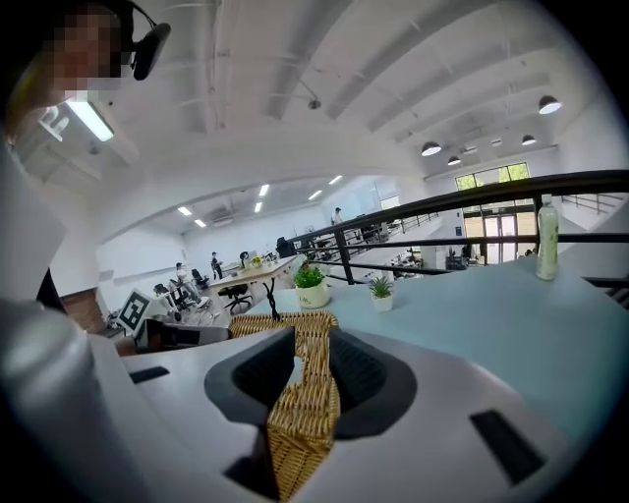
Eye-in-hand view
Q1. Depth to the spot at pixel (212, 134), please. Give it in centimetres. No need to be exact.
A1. approx. 189 centimetres

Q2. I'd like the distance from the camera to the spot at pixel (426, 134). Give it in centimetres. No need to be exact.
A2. approx. 303 centimetres

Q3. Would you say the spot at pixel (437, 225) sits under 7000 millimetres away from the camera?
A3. yep

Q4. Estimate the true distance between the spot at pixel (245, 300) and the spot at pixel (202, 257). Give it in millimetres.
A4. approx. 2938 millimetres

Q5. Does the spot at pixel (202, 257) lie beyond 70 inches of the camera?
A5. yep

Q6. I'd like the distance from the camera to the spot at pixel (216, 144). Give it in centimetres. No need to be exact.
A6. approx. 196 centimetres

